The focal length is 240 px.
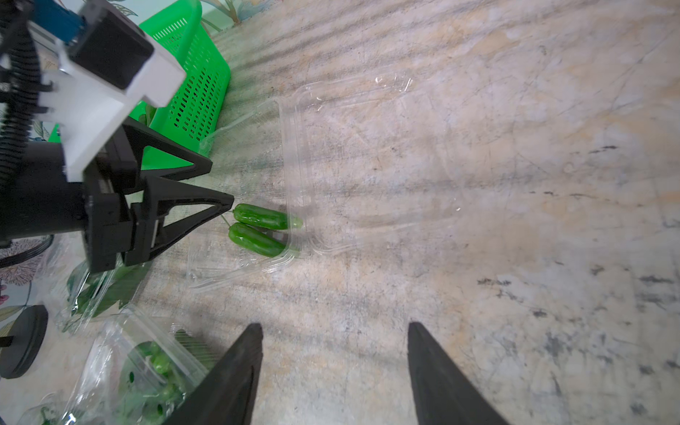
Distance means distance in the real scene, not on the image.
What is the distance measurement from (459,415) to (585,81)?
0.257 m

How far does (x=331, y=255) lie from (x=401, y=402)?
121 millimetres

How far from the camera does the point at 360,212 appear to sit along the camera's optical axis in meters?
0.244

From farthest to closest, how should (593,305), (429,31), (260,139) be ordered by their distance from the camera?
(260,139) > (429,31) > (593,305)

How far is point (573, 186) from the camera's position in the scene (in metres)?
0.181

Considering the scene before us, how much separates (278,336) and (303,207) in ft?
0.410

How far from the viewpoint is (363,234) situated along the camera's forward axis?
23.6cm

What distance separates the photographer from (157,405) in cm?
19.8

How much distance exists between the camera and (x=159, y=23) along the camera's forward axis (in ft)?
1.226

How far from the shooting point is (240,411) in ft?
0.264

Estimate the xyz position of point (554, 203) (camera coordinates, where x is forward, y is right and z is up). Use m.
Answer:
(0.183, 0.157, 0.006)

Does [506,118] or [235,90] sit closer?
[506,118]

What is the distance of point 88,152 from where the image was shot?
13.5 centimetres

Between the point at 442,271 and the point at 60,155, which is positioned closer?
the point at 60,155

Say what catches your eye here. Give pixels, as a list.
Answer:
- open clear container [295,144]

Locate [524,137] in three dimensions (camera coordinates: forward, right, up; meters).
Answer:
(0.203, 0.152, 0.058)

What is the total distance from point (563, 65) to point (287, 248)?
29.6 centimetres

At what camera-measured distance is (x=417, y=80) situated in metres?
0.260
